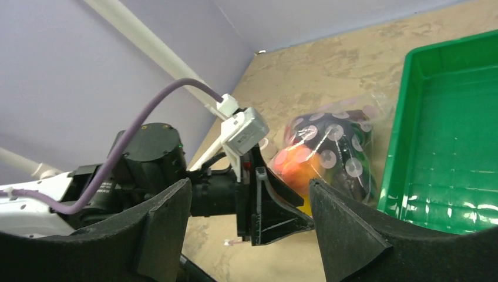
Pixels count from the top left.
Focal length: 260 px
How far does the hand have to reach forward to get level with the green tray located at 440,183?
12 cm
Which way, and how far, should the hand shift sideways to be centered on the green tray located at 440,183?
right by 27 cm
